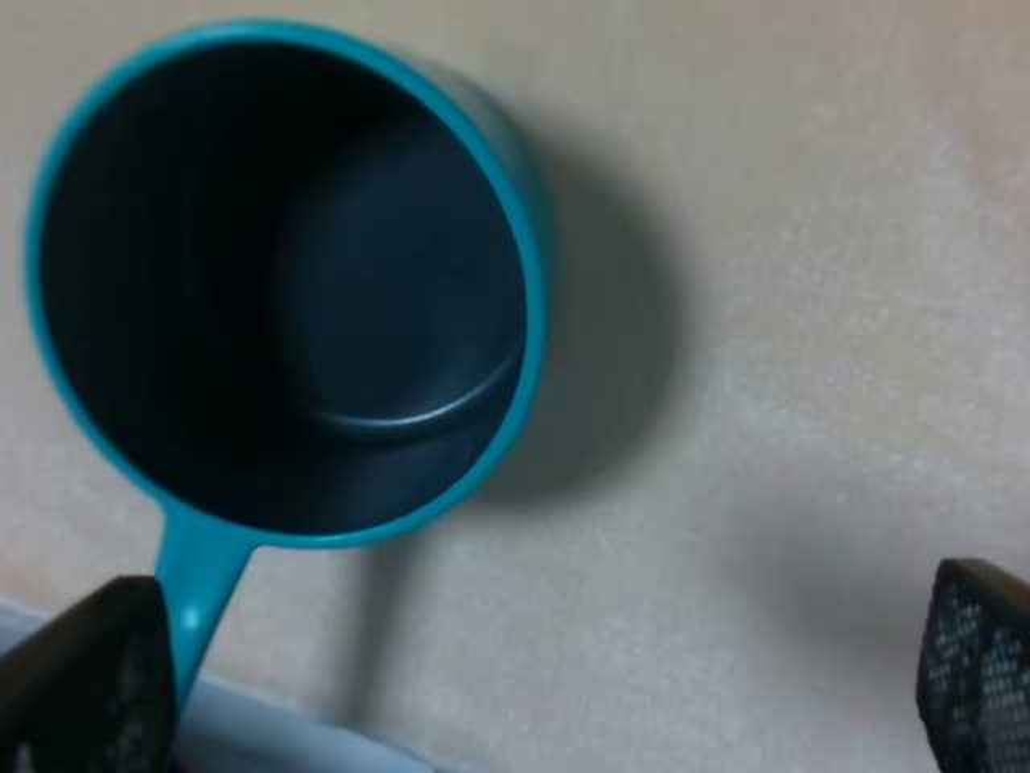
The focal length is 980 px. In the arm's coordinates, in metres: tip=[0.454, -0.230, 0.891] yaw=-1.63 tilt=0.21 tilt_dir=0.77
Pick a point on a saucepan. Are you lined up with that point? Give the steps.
Saucepan: pixel (272, 274)
Where the gripper would land: (595, 359)
Gap right in the image ≈ -0.088 m
Gap up in the image ≈ 0.021 m
Image right, in the arm's axes = (cos(yaw), sin(yaw)) = (cos(-1.63), sin(-1.63)) = (-0.059, -0.998)
Image up, in the arm's axes = (-sin(yaw), cos(yaw)) = (0.998, -0.059)
Move = gap right × image right + gap up × image up = -0.088 × (-0.059, -0.998) + 0.021 × (0.998, -0.059) = (0.026, 0.087) m
Goal = tip + move = (0.454, -0.230) + (0.026, 0.087) = (0.480, -0.143) m
Length of the move = √(0.026² + 0.087²) = 0.091 m
Lined up (within 0.02 m)? 0.091 ≥ 0.02, so no
